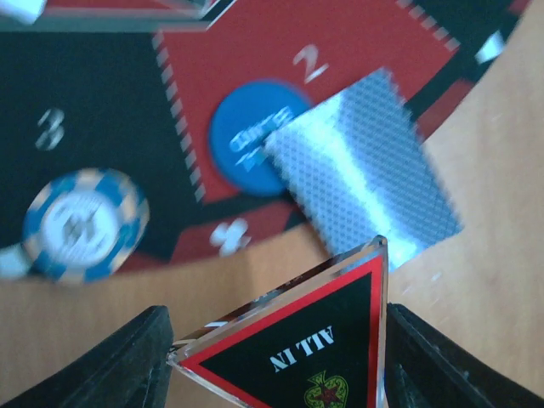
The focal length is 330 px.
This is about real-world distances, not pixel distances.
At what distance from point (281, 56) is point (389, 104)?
0.05m

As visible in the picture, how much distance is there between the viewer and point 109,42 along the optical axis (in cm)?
14.1

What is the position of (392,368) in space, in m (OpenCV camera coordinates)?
(0.033, 0.044, 0.089)

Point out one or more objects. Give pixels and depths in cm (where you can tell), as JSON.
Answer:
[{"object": "clear triangular plaque", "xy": [293, 341]}, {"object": "face-down playing card", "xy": [365, 170], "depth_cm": 15.0}, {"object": "blue-and-white poker chip", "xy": [86, 223], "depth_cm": 12.3}, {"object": "blue marker disc", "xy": [247, 137], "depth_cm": 14.4}]

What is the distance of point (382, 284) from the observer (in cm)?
8.5

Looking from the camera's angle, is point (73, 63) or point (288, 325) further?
point (73, 63)

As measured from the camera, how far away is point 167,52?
144mm

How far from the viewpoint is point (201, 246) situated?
147 millimetres

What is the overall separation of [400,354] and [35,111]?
0.534 feet

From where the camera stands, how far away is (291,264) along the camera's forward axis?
154mm

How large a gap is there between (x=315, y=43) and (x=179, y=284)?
0.12 metres

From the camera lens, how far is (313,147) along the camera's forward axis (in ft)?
0.47

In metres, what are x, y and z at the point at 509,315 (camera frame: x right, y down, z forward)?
(0.121, 0.056, 0.165)

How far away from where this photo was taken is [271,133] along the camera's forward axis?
14.4cm

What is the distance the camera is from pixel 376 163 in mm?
149

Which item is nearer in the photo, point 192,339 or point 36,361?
point 192,339

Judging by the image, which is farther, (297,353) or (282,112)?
(282,112)

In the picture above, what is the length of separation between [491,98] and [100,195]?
182 mm
